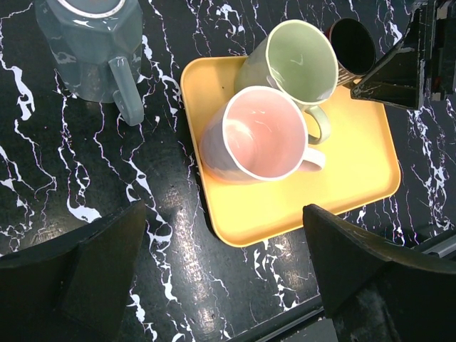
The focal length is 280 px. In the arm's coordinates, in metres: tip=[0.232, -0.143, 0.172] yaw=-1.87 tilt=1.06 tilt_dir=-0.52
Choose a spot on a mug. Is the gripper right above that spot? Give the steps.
Mug: pixel (254, 142)
Going straight down, the gripper lands at: (170, 211)
Offset right in the picture ≈ 0.092 m
Offset up in the picture ≈ 0.084 m
Picture right, in the arm's axes = (cos(yaw), sin(yaw)) = (cos(-1.87), sin(-1.87)) = (-0.295, -0.956)
Picture up, in the arm's axes = (-sin(yaw), cos(yaw)) = (0.956, -0.295)
Move = offset right × picture right + offset up × picture up = 0.092 × (-0.295, -0.956) + 0.084 × (0.956, -0.295) = (0.053, -0.113) m
New position = tip + move = (0.232, -0.143) + (0.053, -0.113) = (0.285, -0.256) m
Distance to move = √(0.053² + (-0.113)²) = 0.125 m
Lined up (within 0.02 m)? 0.125 ≥ 0.02, so no
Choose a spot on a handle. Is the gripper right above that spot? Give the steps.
Handle: pixel (127, 99)
Going straight down, the gripper lands at: (170, 211)
Offset right in the picture ≈ -0.054 m
Offset up in the picture ≈ 0.092 m
Picture right, in the arm's axes = (cos(yaw), sin(yaw)) = (cos(-1.87), sin(-1.87)) = (-0.295, -0.956)
Picture up, in the arm's axes = (-sin(yaw), cos(yaw)) = (0.956, -0.295)
Move = offset right × picture right + offset up × picture up = -0.054 × (-0.295, -0.956) + 0.092 × (0.956, -0.295) = (0.104, 0.024) m
New position = tip + move = (0.232, -0.143) + (0.104, 0.024) = (0.336, -0.119) m
Distance to move = √(0.104² + 0.024²) = 0.107 m
Lined up (within 0.02 m)? 0.107 ≥ 0.02, so no
